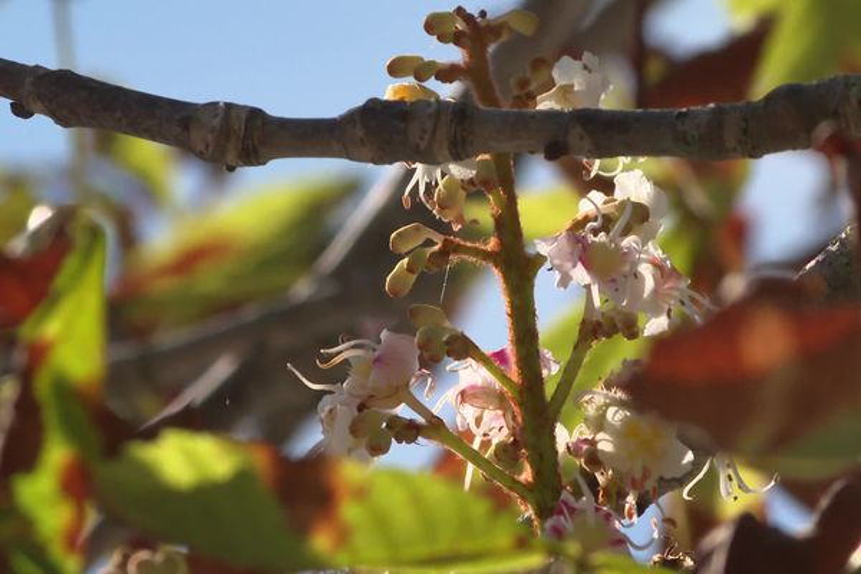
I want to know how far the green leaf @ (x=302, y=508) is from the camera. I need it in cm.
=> That's 43.0 cm.
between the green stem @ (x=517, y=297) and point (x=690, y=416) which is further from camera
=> The green stem @ (x=517, y=297) is the more distant one.
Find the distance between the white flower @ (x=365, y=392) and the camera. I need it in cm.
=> About 56.0 cm.
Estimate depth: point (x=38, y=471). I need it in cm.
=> It's roughly 47.3 cm from the lens.
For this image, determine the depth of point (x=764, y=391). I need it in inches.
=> Roughly 16.0 in.
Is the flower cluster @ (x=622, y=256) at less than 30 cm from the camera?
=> no
